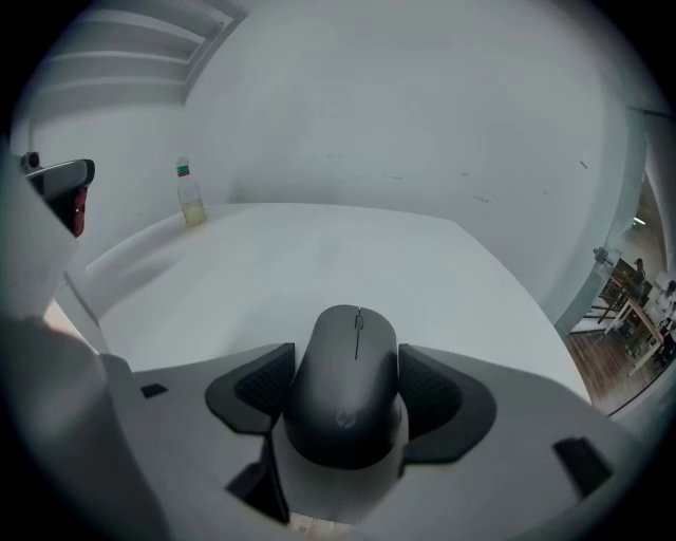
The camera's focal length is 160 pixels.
Q: whether the surface at 314,222 is farther from the viewer than the surface at 438,367
(yes/no)
A: yes
Q: Less than 0.05 m between the lens and the dark grey computer mouse @ 343,390? (yes/no)
A: no
Q: How far off is the surface at 257,141 from whoever took this picture?
A: 0.574 m
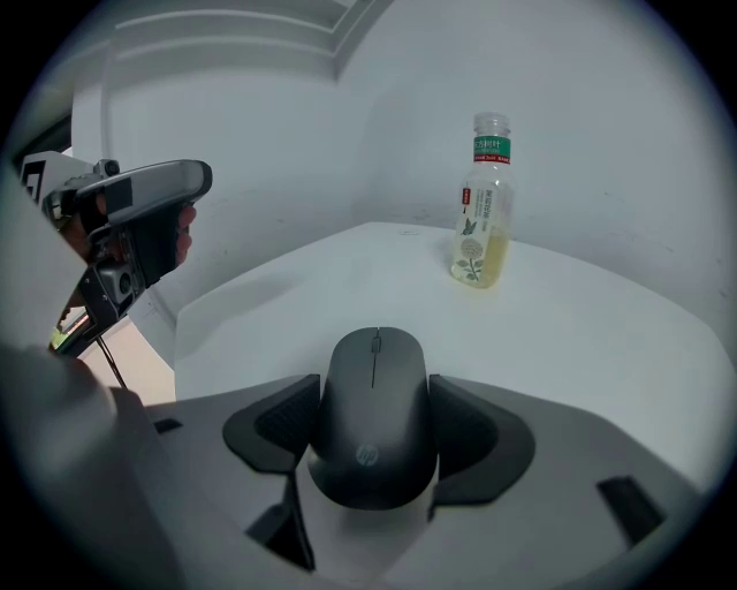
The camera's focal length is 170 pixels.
Q: whether the dark grey computer mouse @ 373,415 is farther from the viewer than the surface at 463,146
(yes/no)
A: no
Q: Less than 0.18 m between the lens and the surface at 228,296? (yes/no)
A: no
Q: How far off is the surface at 412,189 from whoever took this picture?
A: 0.605 m
